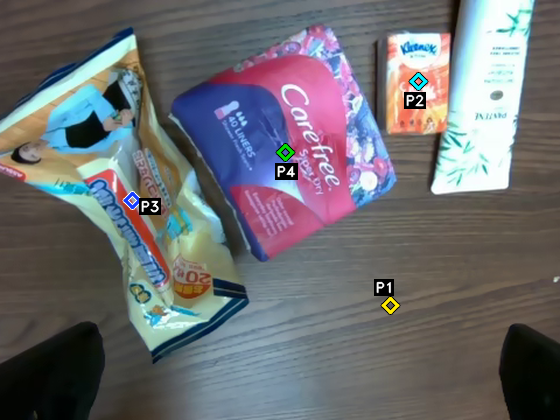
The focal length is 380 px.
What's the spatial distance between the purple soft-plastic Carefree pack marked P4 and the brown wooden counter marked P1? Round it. Roughly 20 centimeters
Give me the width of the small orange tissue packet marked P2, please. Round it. Roughly 6 centimeters
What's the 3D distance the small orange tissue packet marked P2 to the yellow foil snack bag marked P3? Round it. Roughly 23 centimeters
